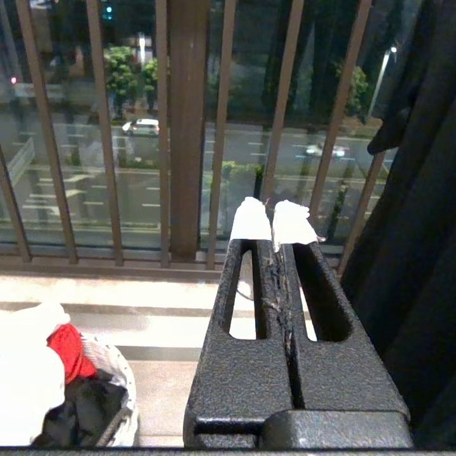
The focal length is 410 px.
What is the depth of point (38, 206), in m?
1.09
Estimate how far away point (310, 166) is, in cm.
101.7
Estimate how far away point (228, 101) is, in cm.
90.3
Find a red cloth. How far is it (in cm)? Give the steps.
Pixel: (65, 344)
Opposite edges: (59, 328), (80, 376)
Size in pixels = √((80 − 59)² + (376 − 328)²) = 52 px
Real size ≈ 11.0 cm
Distance from the camera = focal length × real size / size in pixels = 410 × 11.0 / 52 = 86.7 cm
